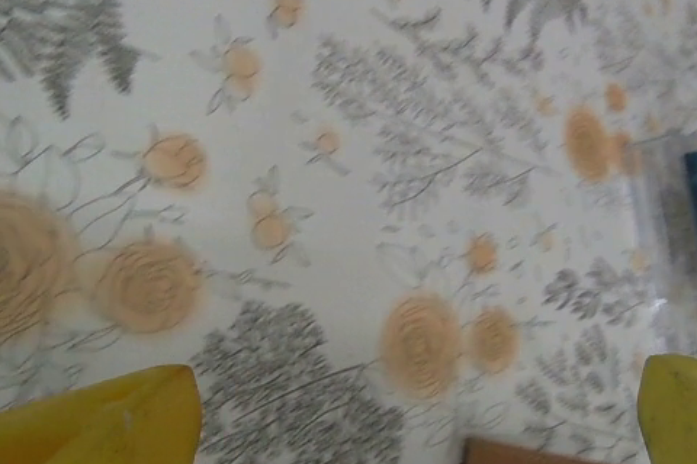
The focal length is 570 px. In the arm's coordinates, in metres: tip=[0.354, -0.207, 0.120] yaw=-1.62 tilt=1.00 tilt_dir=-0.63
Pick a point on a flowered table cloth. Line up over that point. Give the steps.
Flowered table cloth: at (295, 100)
Where the gripper would land: (193, 384)
Offset right in the image ≈ 0.026 m
Offset up in the image ≈ 0.101 m
Image right, in the arm's axes = (cos(yaw), sin(yaw)) = (cos(-1.62), sin(-1.62)) = (-0.049, -0.999)
Image up, in the arm's axes = (-sin(yaw), cos(yaw)) = (0.999, -0.049)
Move = offset right · image right + offset up · image up = 0.026 · (-0.049, -0.999) + 0.101 · (0.999, -0.049) = (0.100, -0.031) m
Target = tip + move = (0.354, -0.207) + (0.100, -0.031) = (0.454, -0.238) m
Distance to move = √(0.100² + (-0.031)²) = 0.105 m
Lined up before moving (within 0.02 m)? 0.105 ≥ 0.02, so no
